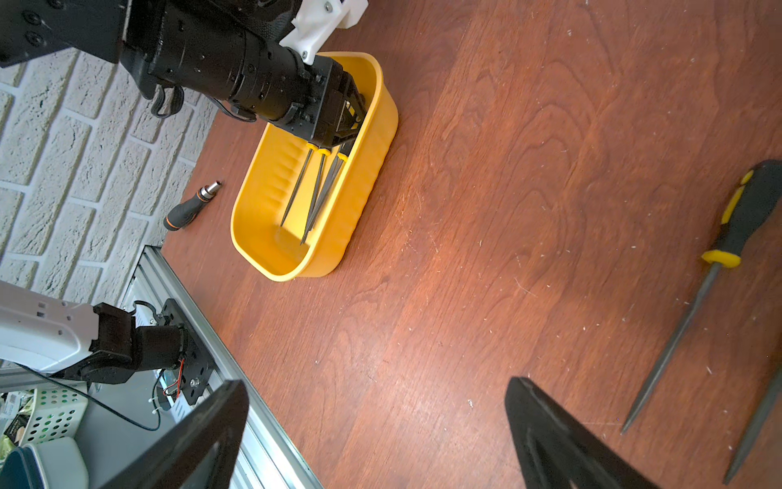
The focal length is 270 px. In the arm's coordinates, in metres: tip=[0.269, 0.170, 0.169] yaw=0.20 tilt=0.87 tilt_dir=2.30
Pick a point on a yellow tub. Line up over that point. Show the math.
Yellow tub: pixel (267, 243)
Going straight down, the gripper lands at: (477, 351)
Gap right in the picture ≈ -0.261 m
Gap up in the picture ≈ 0.114 m
Picture right, in the arm's axes = (cos(yaw), sin(yaw)) = (cos(0.20), sin(0.20)) = (0.980, 0.199)
Picture up, in the arm's axes = (-sin(yaw), cos(yaw)) = (-0.199, 0.980)
Move = gap right × picture right + gap up × picture up = -0.261 × (0.980, 0.199) + 0.114 × (-0.199, 0.980) = (-0.278, 0.060) m
Goal = tip + move = (0.269, 0.170) + (-0.278, 0.060) = (-0.009, 0.230) m
Length of the move = √((-0.278)² + 0.060²) = 0.284 m
Lined up before moving (within 0.02 m)? 0.284 ≥ 0.02, so no
